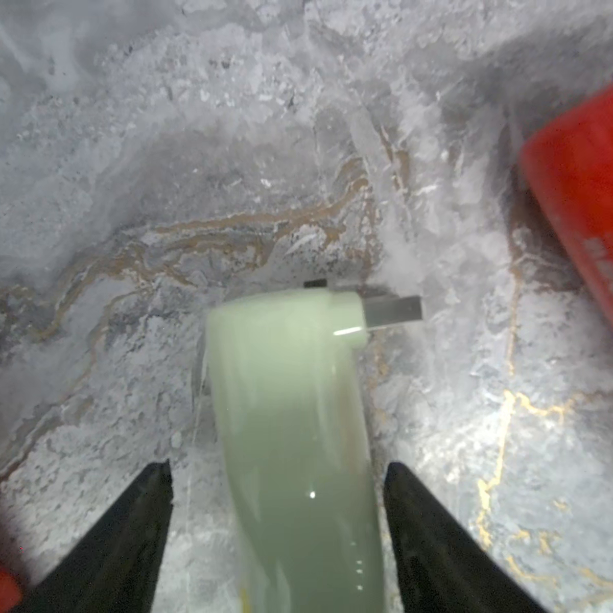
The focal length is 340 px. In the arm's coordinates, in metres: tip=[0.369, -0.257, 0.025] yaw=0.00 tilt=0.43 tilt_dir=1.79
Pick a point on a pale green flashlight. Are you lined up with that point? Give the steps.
Pale green flashlight: at (292, 403)
Where the gripper would land: (277, 483)
Error right in the picture ≈ 0.005 m
Error up in the picture ≈ 0.026 m
Picture right, in the arm's axes = (cos(yaw), sin(yaw)) = (cos(0.00), sin(0.00)) = (1.000, 0.000)
Picture up, in the arm's axes = (-sin(yaw), cos(yaw)) = (0.000, 1.000)
Move = error right · picture right + error up · picture up = 0.005 · (1.000, 0.000) + 0.026 · (0.000, 1.000) = (0.005, 0.026) m
Target = tip + move = (0.369, -0.257) + (0.005, 0.026) = (0.374, -0.231) m
Distance to move = √(0.005² + 0.026²) = 0.026 m
Lined up (within 0.02 m)? 0.026 ≥ 0.02, so no
